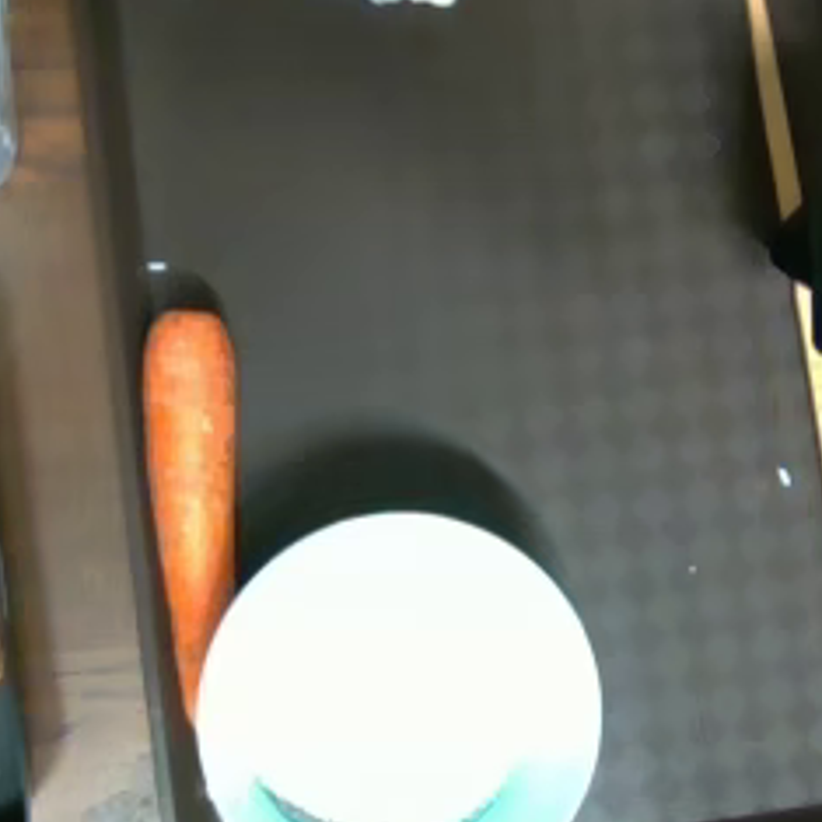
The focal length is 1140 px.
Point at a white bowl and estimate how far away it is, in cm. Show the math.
Location: (404, 652)
Edge pixels: (201, 717), (599, 717)
Apparent size = 599 - 201 = 398 px
Physical size ~ 12.1 cm
Depth = focal length * physical size / apparent size = 1140 * 12.1 / 398 = 34.7 cm
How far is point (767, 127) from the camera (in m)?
0.403
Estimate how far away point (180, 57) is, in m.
0.384
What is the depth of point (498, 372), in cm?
39.0
